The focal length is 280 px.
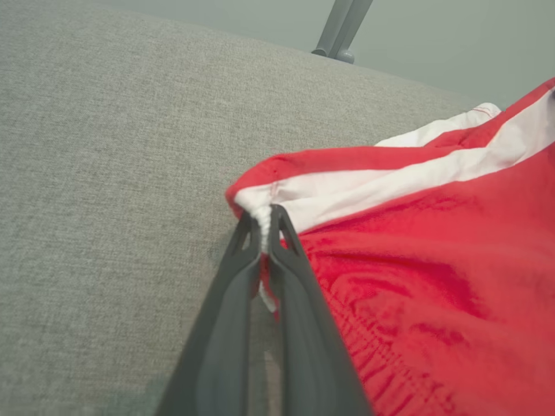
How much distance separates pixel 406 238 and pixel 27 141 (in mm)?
207

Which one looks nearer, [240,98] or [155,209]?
[155,209]

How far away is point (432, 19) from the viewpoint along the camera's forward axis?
0.517 meters

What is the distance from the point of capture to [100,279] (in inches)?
4.39

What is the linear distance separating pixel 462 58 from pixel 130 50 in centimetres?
66.2

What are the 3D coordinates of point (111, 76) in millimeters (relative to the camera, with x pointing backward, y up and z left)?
(-171, 87, 108)

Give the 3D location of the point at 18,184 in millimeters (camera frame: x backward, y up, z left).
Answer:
(-120, 11, 122)

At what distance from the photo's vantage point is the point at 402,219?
0.168 m

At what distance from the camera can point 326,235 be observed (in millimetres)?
143

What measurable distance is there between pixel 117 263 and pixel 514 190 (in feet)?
0.839

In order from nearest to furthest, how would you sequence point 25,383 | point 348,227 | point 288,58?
point 25,383 < point 348,227 < point 288,58

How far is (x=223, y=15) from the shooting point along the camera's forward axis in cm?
49.1

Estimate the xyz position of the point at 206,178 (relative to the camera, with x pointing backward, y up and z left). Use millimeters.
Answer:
(-150, 16, 38)

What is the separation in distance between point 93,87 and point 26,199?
0.084 meters

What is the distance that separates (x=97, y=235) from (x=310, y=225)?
99 mm

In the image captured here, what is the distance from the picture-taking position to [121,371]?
9.9cm

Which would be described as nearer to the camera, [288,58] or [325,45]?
[288,58]

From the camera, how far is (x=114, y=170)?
0.449ft

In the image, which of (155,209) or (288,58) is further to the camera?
(288,58)

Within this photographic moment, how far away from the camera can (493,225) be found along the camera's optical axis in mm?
189

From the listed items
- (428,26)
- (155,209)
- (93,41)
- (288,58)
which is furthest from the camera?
(428,26)

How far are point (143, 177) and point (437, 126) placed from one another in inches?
8.88

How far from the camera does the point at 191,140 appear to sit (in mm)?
160
